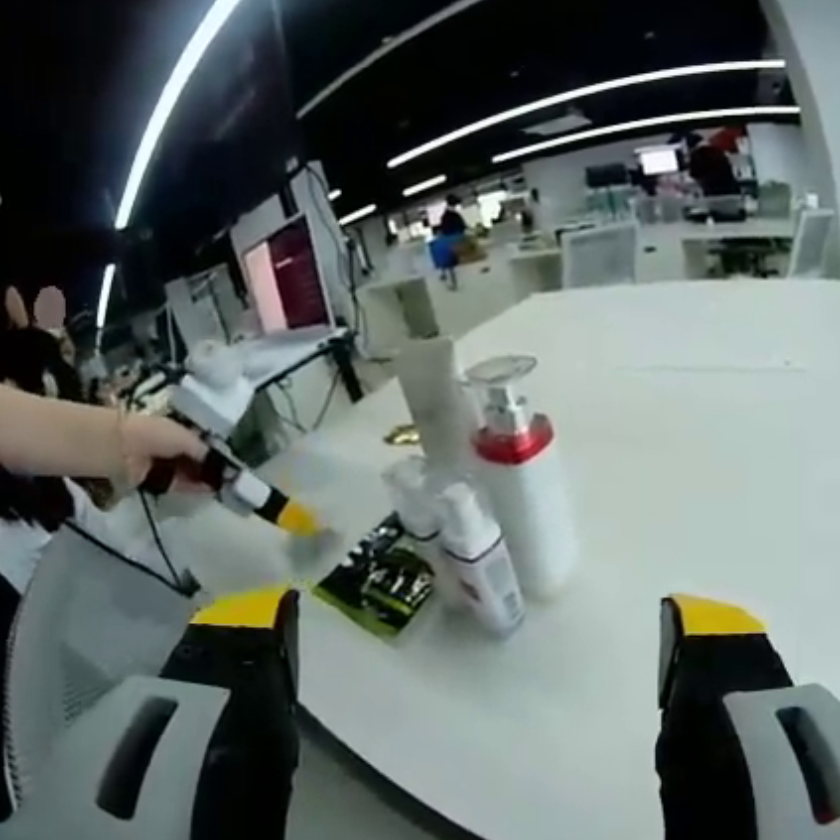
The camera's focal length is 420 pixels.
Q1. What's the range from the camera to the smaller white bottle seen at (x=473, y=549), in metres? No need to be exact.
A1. About 0.22 m.

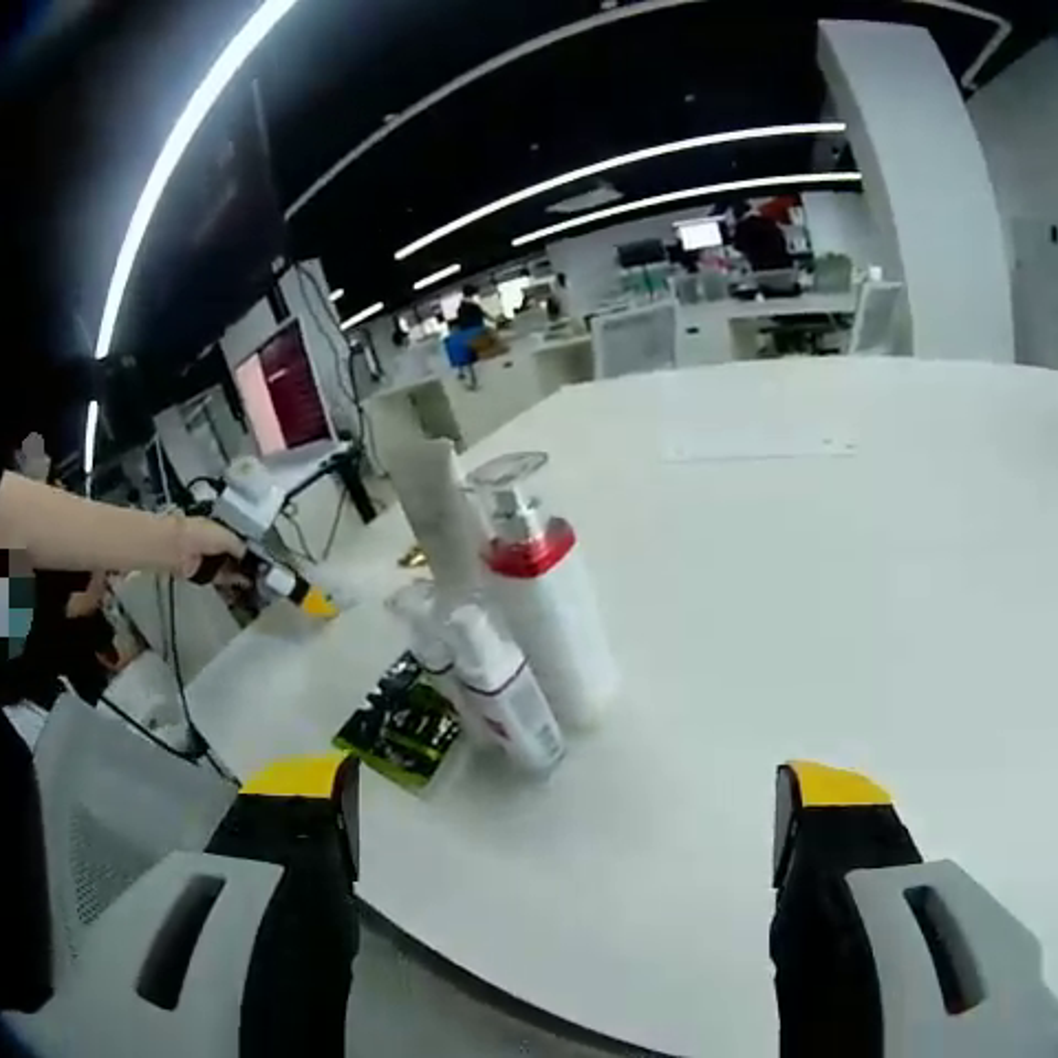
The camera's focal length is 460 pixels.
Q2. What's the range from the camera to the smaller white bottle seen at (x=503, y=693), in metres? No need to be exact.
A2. About 0.21 m.

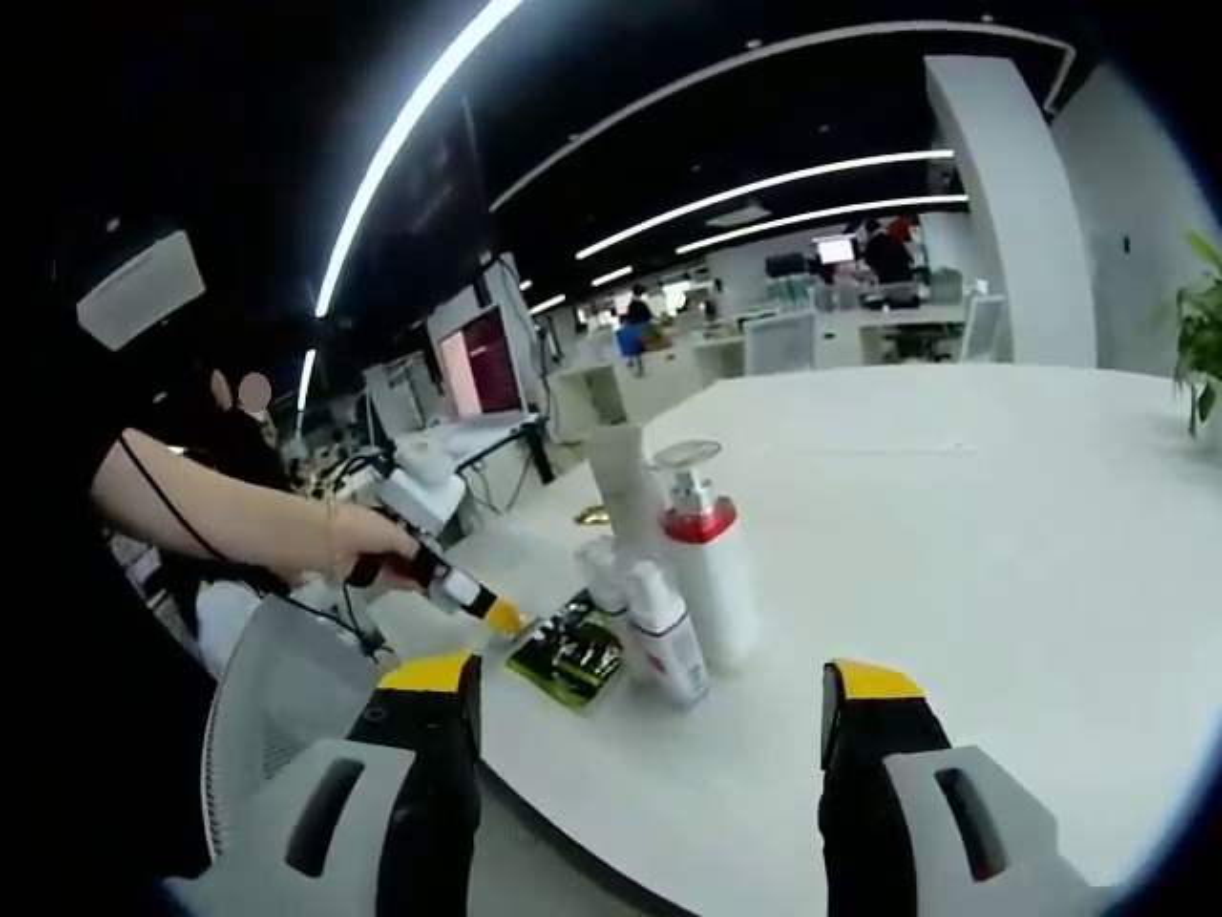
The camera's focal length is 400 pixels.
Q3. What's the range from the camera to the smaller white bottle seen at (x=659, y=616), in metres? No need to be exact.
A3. About 0.22 m.

